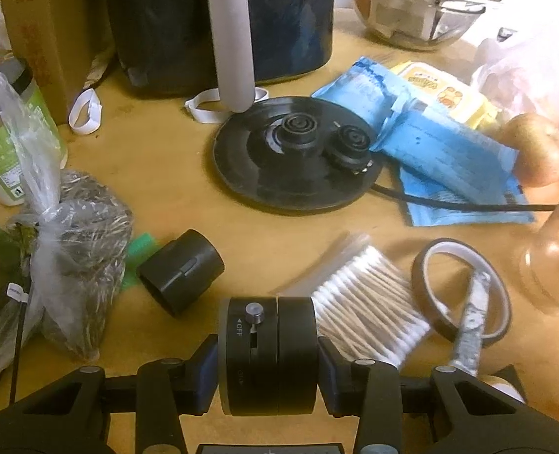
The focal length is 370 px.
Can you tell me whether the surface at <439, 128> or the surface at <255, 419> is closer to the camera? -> The surface at <255, 419> sits closer.
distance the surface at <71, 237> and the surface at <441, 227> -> approx 29.2 centimeters
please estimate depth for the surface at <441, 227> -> 28.7 centimeters, roughly.
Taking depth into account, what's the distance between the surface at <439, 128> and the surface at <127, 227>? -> Straight line: 27.5 centimeters.
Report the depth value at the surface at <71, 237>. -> I'd estimate 24.0 centimeters.
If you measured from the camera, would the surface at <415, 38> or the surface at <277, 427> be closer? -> It looks like the surface at <277, 427> is nearer.
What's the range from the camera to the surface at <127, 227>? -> The surface at <127, 227> sits about 27.4 centimeters away.
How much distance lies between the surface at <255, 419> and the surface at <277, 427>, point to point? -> 1.4 centimeters or so.
